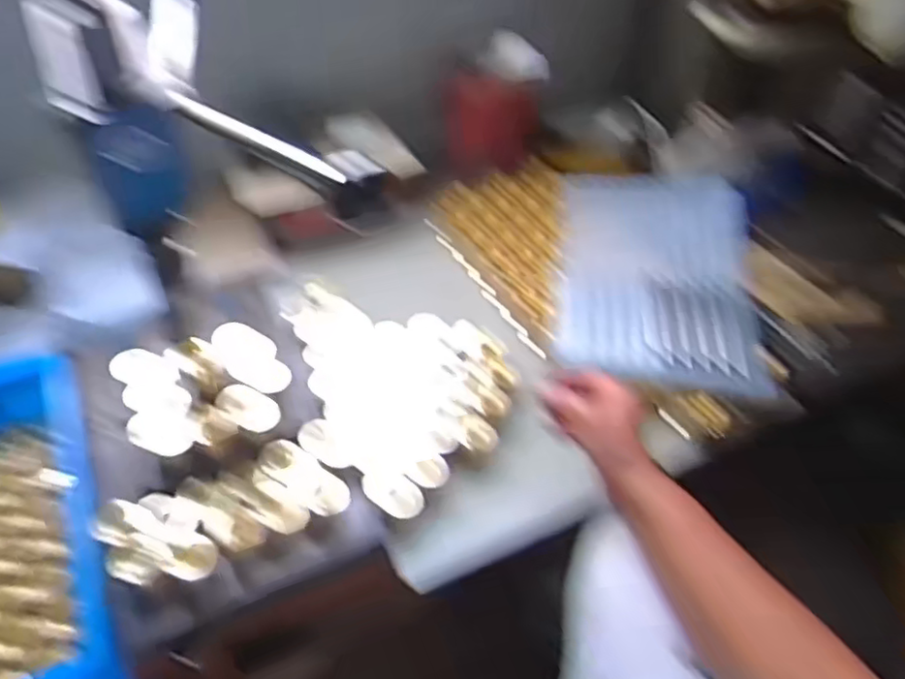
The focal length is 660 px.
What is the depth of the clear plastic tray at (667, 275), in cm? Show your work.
Edge pixels: (550, 350), (764, 350)
True size ≈ 27.0 cm
Size in the image = 764 - 550 = 214 px
Depth = focal length · true size / size in the image = 660 · 27.0 / 214 = 83.3 cm
